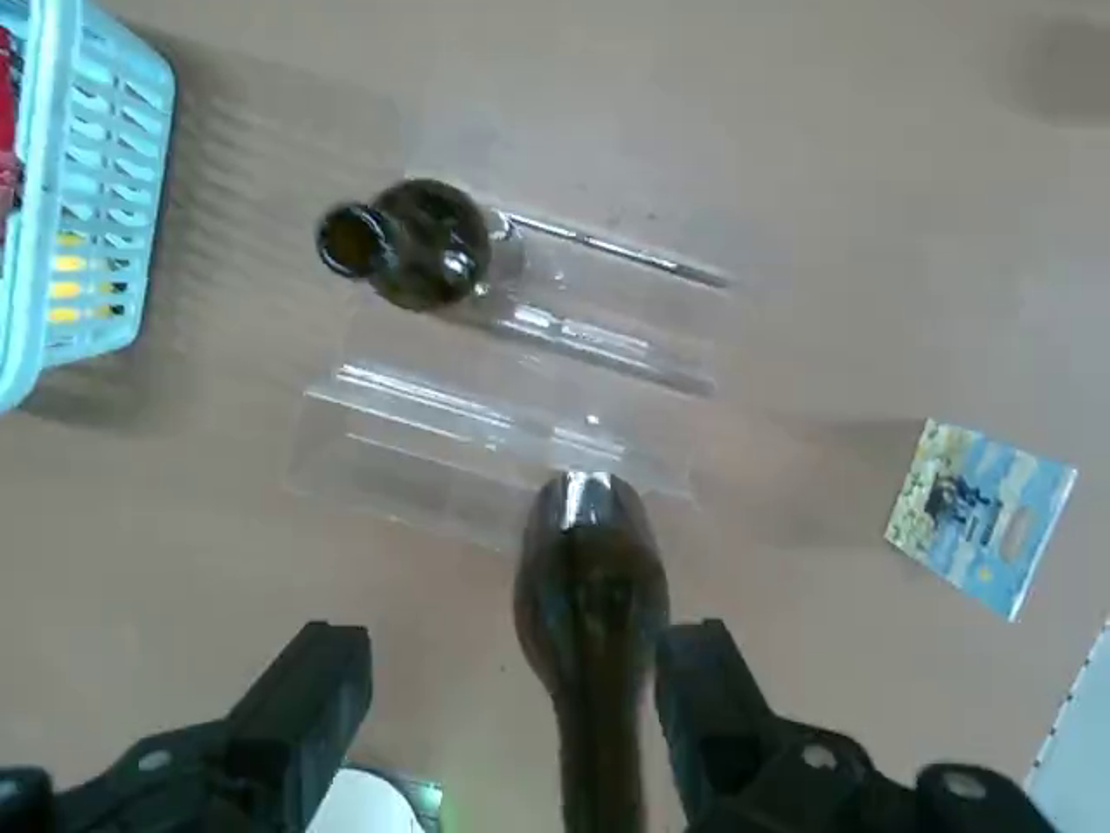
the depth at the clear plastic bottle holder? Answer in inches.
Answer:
23.7 inches
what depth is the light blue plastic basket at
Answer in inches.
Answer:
18.4 inches
